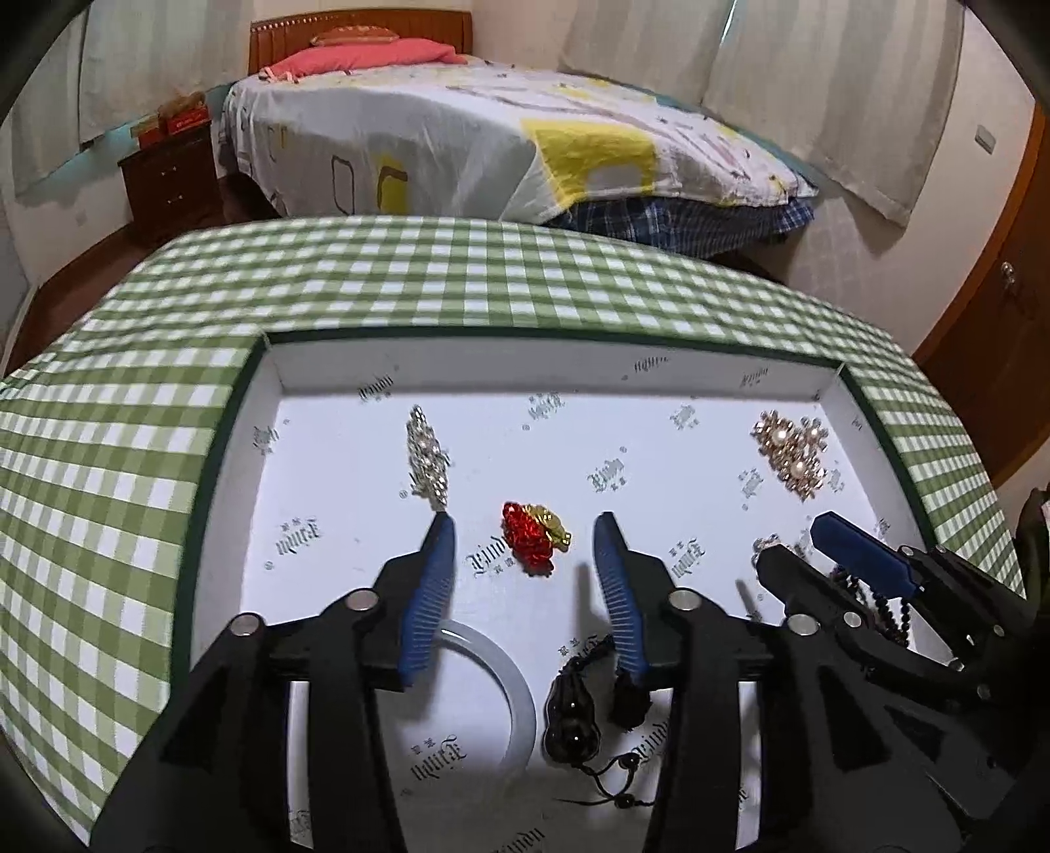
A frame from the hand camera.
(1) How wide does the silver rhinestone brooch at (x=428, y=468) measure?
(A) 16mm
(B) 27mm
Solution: (A) 16mm
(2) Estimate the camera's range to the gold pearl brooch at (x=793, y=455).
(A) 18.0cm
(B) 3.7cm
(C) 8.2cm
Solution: (A) 18.0cm
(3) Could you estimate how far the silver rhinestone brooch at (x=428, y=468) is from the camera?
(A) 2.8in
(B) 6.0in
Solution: (B) 6.0in
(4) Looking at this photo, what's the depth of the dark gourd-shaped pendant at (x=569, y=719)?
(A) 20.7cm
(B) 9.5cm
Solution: (B) 9.5cm
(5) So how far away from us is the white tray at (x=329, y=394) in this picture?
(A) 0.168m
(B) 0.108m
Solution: (A) 0.168m
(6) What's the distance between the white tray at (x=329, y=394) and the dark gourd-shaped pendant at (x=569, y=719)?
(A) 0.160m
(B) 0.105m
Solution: (A) 0.160m
